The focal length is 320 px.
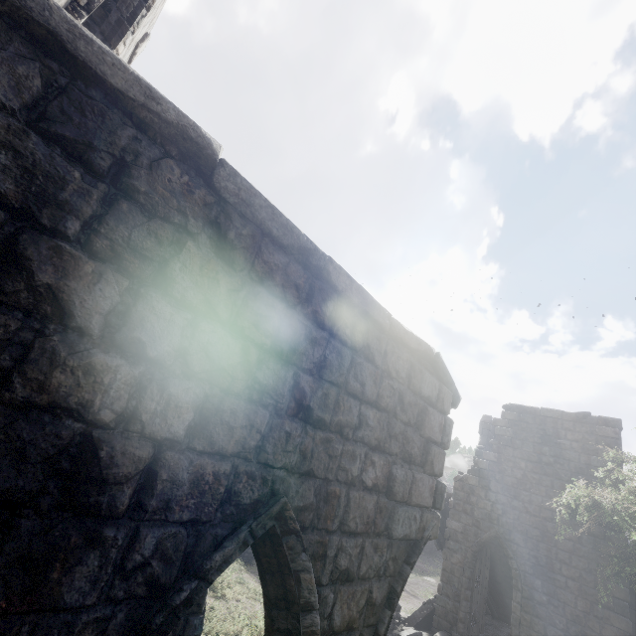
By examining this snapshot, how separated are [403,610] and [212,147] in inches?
875

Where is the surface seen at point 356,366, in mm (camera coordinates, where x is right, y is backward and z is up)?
(400, -3324, -504)

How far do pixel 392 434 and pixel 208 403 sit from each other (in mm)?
2410

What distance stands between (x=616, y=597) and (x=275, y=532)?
1579 cm

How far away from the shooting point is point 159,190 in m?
1.99

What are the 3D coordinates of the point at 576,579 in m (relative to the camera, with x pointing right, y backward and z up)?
(9.53, -11.70, -9.64)

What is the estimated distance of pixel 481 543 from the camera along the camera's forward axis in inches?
540

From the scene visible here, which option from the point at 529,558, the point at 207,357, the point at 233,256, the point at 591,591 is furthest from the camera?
the point at 529,558

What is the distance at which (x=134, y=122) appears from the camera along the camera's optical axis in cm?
190

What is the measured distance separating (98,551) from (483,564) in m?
17.9

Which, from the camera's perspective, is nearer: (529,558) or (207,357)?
(207,357)

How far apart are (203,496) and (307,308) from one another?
1616 mm

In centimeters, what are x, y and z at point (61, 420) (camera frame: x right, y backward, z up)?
(-130, -160, -52)

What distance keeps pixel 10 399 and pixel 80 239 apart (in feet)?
2.76

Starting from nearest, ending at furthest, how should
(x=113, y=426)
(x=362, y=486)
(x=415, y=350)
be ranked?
(x=113, y=426)
(x=362, y=486)
(x=415, y=350)

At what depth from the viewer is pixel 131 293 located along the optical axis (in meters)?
1.85

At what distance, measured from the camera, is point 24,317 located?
152 cm

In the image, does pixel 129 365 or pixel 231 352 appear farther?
pixel 231 352

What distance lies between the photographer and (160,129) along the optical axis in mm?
1978

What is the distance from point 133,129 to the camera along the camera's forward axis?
1.90 metres

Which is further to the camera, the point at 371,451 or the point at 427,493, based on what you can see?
the point at 427,493

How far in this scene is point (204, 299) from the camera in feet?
7.11

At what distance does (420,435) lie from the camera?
4215 millimetres
